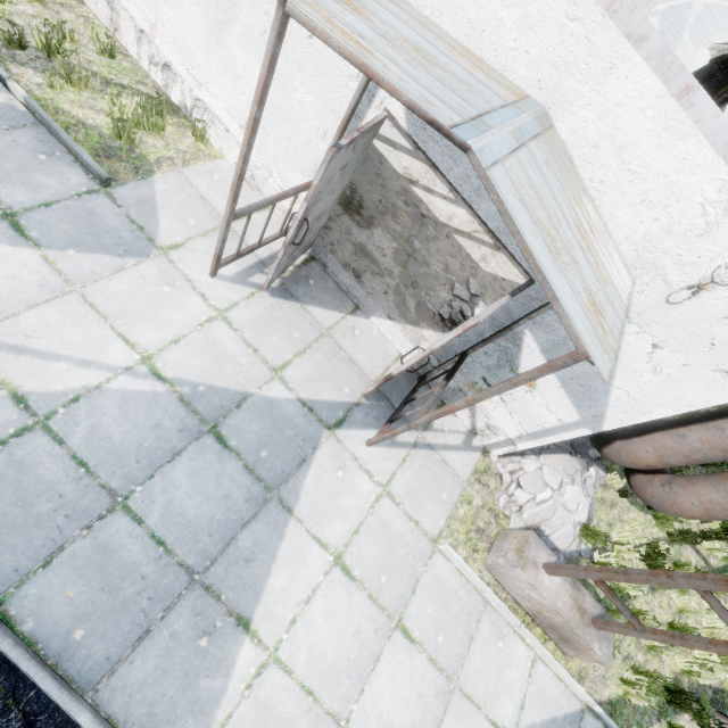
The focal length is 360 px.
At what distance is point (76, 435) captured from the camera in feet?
11.0

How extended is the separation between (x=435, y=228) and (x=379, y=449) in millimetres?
4715

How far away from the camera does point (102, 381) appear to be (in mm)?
3596

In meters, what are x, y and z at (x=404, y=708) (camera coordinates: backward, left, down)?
(-3.80, -0.42, 3.59)

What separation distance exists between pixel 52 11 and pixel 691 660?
1353cm

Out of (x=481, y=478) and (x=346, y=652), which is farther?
(x=481, y=478)

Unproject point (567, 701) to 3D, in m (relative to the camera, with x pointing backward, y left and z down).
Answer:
(-4.77, -2.66, 4.42)

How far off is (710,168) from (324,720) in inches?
223

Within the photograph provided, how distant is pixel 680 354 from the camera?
3480 mm

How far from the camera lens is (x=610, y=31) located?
2.58 metres

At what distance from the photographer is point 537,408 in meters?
4.80

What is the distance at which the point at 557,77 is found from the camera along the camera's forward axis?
9.41 feet

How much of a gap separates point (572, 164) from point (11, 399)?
17.2ft

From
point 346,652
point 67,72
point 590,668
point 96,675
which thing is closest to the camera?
point 96,675

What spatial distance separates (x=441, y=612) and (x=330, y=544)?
1678 mm

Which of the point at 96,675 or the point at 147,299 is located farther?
the point at 147,299

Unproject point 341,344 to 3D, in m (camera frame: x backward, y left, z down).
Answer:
(-5.19, 0.32, -0.28)

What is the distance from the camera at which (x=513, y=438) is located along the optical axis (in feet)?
17.5

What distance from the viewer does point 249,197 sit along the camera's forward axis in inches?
212

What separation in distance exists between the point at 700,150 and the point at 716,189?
1.04 feet

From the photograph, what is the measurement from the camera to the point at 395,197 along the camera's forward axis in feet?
23.0

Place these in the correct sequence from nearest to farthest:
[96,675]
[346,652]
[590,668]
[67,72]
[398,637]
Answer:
[96,675] < [346,652] < [398,637] < [67,72] < [590,668]
